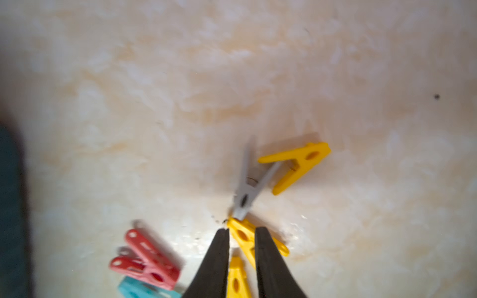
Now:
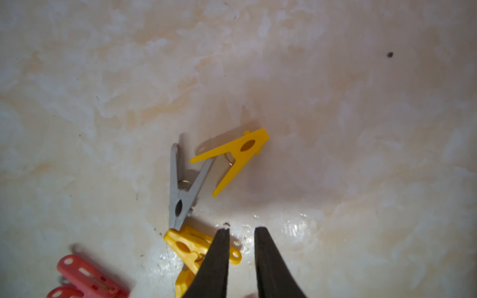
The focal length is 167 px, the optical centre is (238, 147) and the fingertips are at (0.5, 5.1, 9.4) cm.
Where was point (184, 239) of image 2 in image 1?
[245, 229]
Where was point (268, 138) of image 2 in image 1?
[330, 152]
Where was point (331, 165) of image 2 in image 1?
[375, 182]
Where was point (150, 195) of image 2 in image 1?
[213, 185]
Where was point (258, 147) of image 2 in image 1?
[320, 158]
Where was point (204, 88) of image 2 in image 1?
[276, 99]
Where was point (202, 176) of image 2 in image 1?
[269, 176]
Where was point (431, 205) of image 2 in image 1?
[453, 228]
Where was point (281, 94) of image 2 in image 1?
[341, 115]
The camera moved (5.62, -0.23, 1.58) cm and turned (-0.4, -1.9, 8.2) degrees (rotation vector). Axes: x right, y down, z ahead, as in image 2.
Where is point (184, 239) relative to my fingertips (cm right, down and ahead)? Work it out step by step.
In image 1: (245, 229)
Lens distortion: small
Corrected for the turn = (245, 229) rotated by (0.4, 1.9, -8.2) degrees = (262, 226)
Parallax in x = 262 − 184 = 78 px
Pixels from centre = 262 − 238 = 24 px
Depth = (focal length × move right − pixels from centre × move ahead) / parallax = (167 × 5.62 − 24 × 1.58) / 78 = (938.54 − 37.92) / 78 = 900.62 / 78 = 11.5 cm
Right of the camera ≈ -3.7 cm
Down from the camera ≈ 5.9 cm
Offset = (right, down, depth) − fingertips = (-3.7, 5.9, 11.5) − (0.5, 5.1, 9.4) = (-4.2, 0.8, 2.1) cm
Between the fingers? no
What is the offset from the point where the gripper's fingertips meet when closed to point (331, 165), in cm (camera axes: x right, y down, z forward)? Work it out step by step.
In image 1: (375, 182)
Lens distortion: small
Corrected for the turn = (375, 182) rotated by (0.4, 1.9, -8.2) degrees = (388, 161)
Parallax in x = 388 − 331 = 57 px
Pixels from centre = 388 − 238 = 150 px
Depth = (focal length × move right − pixels from centre × move ahead) / parallax = (167 × 5.62 − 150 × 1.58) / 57 = (938.54 − 237) / 57 = 701.54 / 57 = 12.3 cm
Right of the camera = (x − centre x) × depth / focal length = (331 − 238) × 12.3 / 167 = 6.8 cm
Down from the camera = (y − centre y) × depth / focal length = (165 − 147) × 12.3 / 167 = 1.3 cm
Offset = (right, down, depth) − fingertips = (6.8, 1.3, 12.3) − (0.5, 5.1, 9.4) = (6.3, -3.8, 2.9) cm
Between the fingers? no
